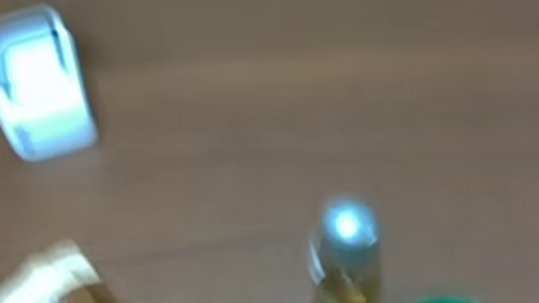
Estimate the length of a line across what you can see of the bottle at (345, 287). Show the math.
Actual size ≈ 3.9 cm
Edge pixels: (315, 287), (380, 287)
Size in the image = 380 − 315 = 65 px
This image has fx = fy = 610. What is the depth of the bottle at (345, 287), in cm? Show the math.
Depth = focal length × actual size ÷ size in the image = 610 × 3.9 ÷ 65 = 36.6 cm
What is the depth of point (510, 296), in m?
0.452
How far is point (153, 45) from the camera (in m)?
0.722
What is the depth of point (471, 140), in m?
0.557
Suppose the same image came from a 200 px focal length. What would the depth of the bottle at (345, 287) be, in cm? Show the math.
Depth = focal length × actual size ÷ size in the image = 200 × 3.9 ÷ 65 = 12.0 cm
